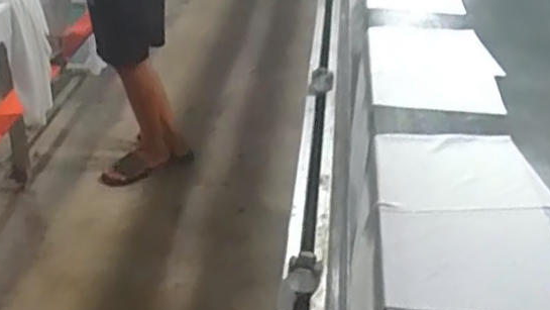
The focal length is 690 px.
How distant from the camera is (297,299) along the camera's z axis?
30.13 inches

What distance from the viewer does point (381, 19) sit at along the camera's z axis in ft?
5.564

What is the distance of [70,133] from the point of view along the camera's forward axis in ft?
8.752

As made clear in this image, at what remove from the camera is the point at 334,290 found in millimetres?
826

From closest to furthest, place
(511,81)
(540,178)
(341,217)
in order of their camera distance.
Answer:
(341,217)
(540,178)
(511,81)

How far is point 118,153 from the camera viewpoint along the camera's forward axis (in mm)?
2730

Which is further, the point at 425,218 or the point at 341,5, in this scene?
the point at 341,5

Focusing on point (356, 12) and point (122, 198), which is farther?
point (122, 198)

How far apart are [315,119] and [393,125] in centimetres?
15.1

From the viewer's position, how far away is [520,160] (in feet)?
3.501

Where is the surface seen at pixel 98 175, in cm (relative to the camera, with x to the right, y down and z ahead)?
(-70.6, 8.1, 275.7)

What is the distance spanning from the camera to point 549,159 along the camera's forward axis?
1.106m

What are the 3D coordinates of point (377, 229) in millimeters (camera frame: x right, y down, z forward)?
(143, 104, 972)

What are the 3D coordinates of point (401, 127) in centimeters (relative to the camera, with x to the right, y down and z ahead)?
(21.3, -4.6, 118.1)

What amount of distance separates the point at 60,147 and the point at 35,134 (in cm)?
11.7

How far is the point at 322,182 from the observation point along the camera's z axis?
0.971 meters

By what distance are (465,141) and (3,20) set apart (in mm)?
1039

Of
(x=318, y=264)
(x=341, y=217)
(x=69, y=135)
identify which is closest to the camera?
(x=318, y=264)

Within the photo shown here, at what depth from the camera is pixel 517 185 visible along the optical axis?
1022 millimetres

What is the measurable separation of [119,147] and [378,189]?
1.857 meters

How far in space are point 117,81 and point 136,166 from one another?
494 mm

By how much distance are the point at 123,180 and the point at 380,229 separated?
2001 millimetres

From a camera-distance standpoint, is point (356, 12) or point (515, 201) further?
point (356, 12)
